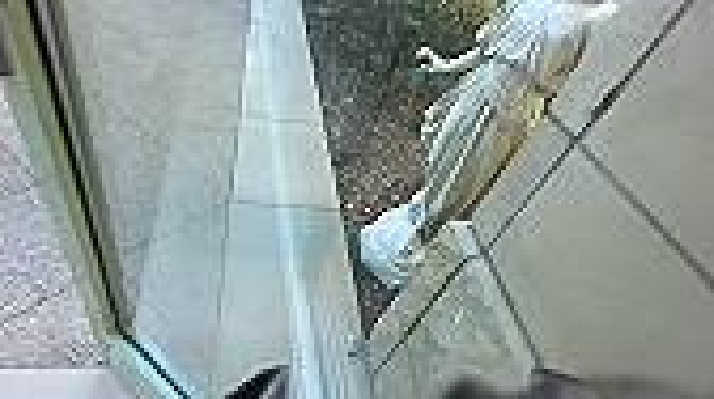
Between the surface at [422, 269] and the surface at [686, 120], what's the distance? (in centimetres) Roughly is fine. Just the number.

63

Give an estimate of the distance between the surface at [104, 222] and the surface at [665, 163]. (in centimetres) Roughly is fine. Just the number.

90

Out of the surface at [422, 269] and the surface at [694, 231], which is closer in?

surface at [694, 231]

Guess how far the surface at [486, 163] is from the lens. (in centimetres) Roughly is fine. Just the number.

115

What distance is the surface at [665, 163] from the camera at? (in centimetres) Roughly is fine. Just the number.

48

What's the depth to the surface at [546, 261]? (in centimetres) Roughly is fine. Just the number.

64

